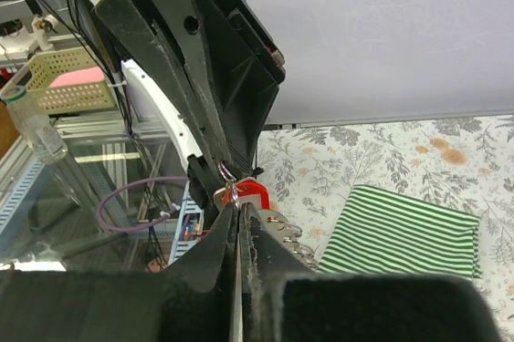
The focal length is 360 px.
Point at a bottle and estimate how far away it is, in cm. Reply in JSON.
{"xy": [31, 119], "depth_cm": 71.3}
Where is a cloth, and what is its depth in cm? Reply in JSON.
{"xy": [388, 233], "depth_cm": 53.2}
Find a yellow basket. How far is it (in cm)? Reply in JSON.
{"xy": [45, 67], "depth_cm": 106.9}
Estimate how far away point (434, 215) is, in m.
0.54
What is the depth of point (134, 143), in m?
0.80
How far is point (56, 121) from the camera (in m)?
0.91
